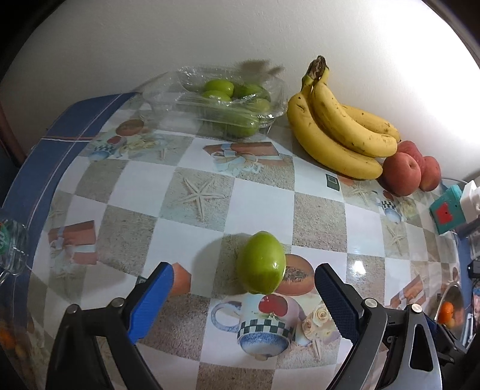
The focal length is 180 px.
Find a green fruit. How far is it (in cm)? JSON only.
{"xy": [260, 262], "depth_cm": 12.9}
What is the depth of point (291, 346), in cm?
13.0
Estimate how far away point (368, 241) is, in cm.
18.5
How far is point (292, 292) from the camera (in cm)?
15.4
